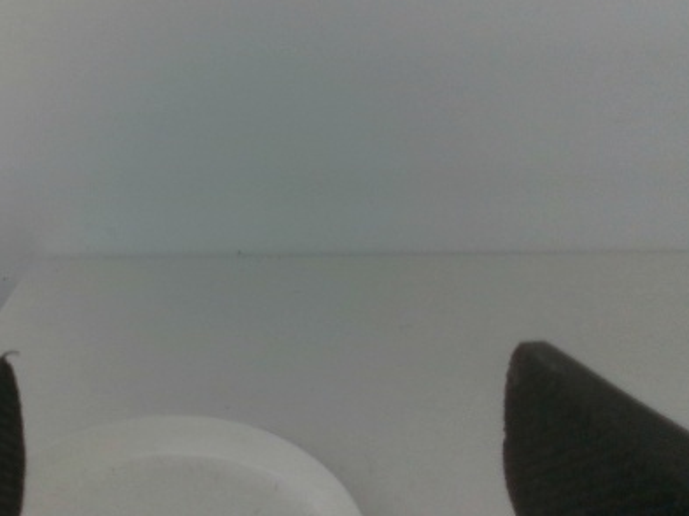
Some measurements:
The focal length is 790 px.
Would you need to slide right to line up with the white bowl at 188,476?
No.
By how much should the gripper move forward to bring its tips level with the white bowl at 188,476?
Something like 9.2 in.
